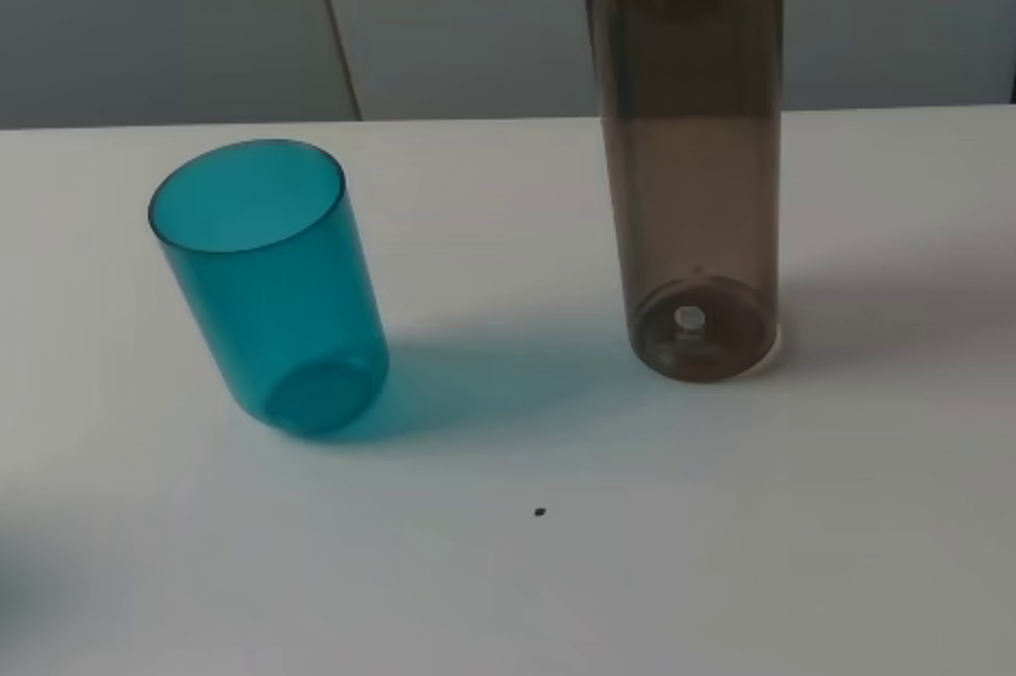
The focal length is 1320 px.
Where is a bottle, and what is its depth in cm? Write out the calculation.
Location: (692, 170)
Opposite edges: (610, 179), (777, 179)
Apparent size = 777 - 610 = 167 px
Actual size ≈ 5.9 cm
Depth = focal length * actual size / apparent size = 1320 * 5.9 / 167 = 46.6 cm
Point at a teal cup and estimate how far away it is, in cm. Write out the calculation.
Location: (275, 285)
Opposite edges: (198, 327), (361, 251)
Apparent size = sqrt((361 - 198)^2 + (327 - 251)^2) = 180 px
Actual size ≈ 6.4 cm
Depth = focal length * actual size / apparent size = 1320 * 6.4 / 180 = 46.9 cm
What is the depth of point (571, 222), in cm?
61.0
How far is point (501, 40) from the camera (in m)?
0.787
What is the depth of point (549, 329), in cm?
56.4
